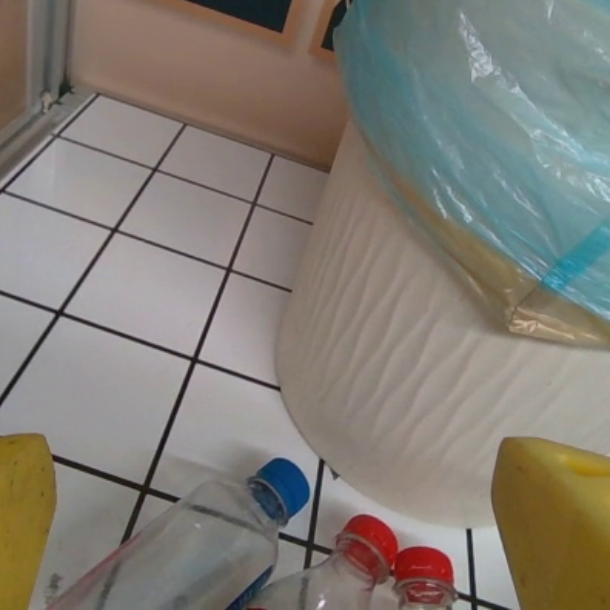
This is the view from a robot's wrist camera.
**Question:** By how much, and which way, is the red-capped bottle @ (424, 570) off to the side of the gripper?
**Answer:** right by 0.078 m

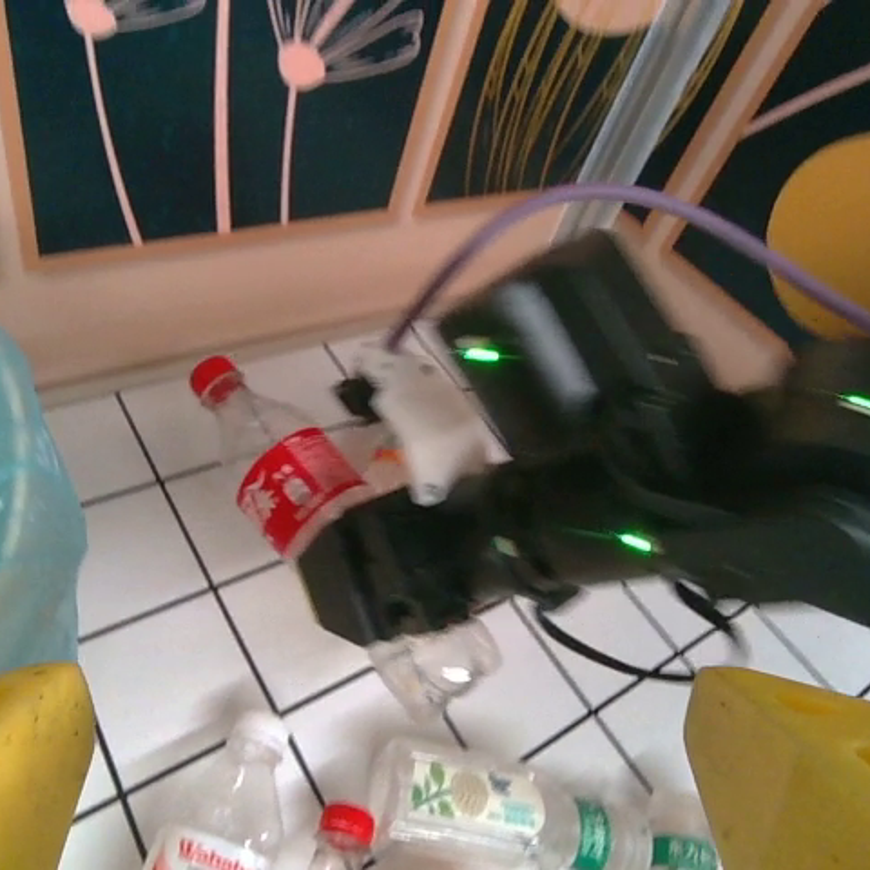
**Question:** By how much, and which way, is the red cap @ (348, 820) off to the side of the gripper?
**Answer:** left by 0.019 m

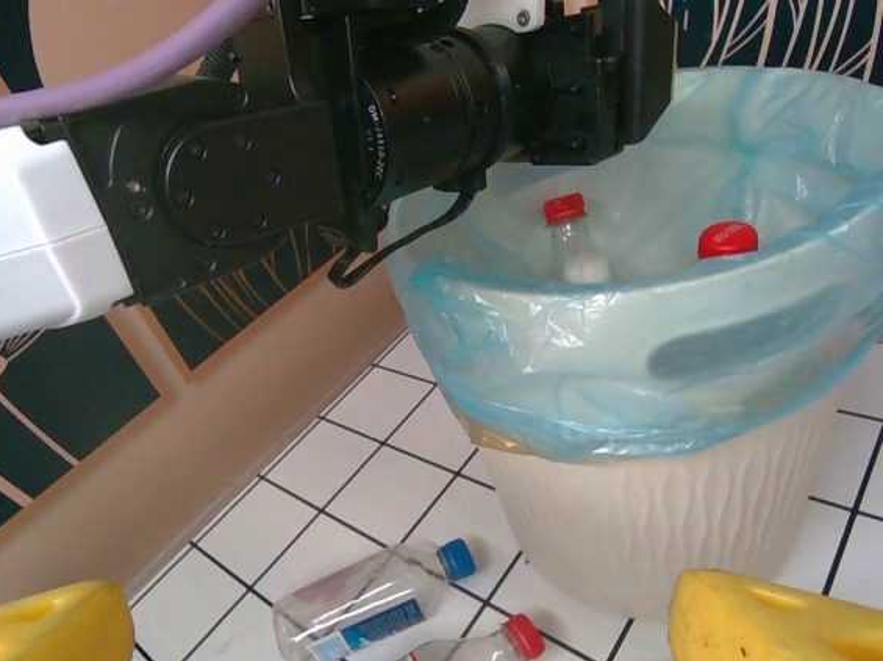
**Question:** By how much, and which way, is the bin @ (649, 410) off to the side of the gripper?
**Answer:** right by 0.117 m

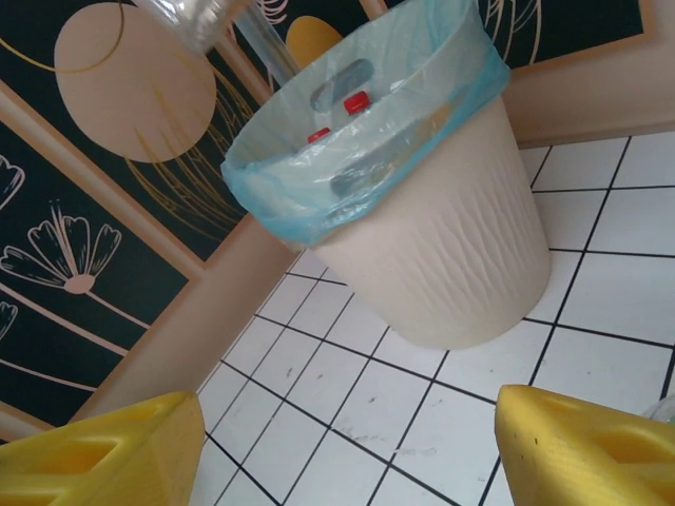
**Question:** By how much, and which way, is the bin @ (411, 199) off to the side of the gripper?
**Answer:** right by 0.054 m

